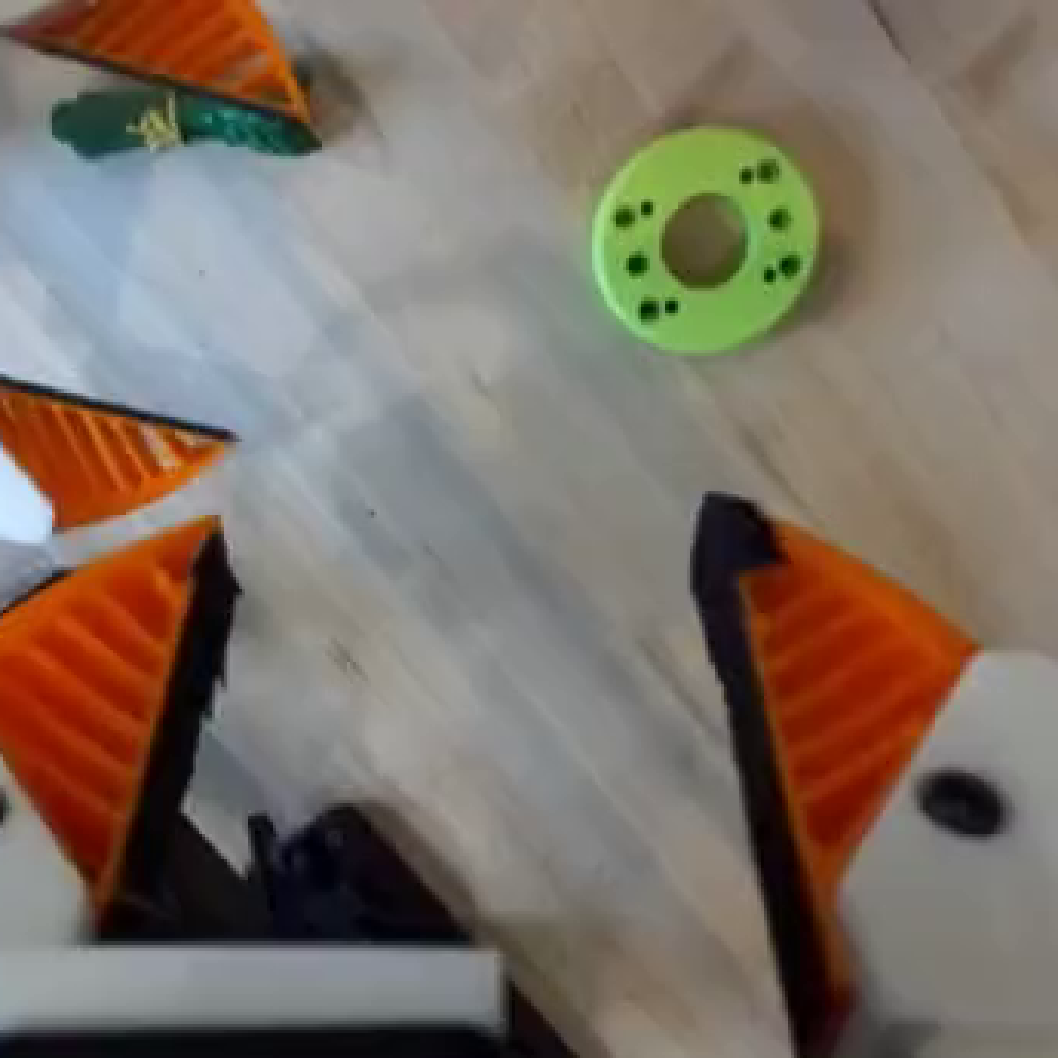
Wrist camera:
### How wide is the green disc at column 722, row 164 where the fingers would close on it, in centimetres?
Just about 9.0 centimetres.

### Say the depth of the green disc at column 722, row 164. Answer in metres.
Depth: 0.445 metres.

